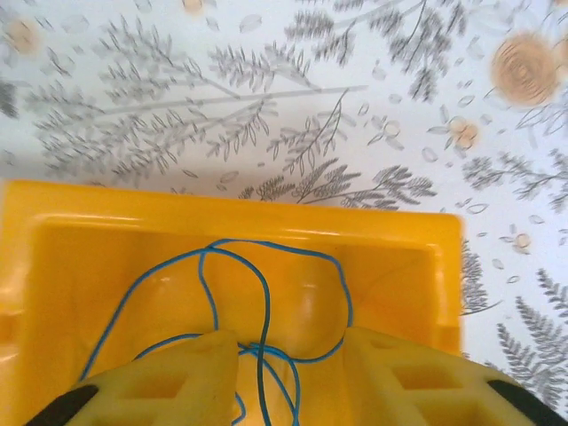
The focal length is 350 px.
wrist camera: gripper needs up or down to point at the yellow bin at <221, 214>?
up
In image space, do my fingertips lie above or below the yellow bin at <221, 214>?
below
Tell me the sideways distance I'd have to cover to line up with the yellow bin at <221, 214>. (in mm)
left by 18
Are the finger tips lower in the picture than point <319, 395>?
no
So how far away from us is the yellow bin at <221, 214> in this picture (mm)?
90
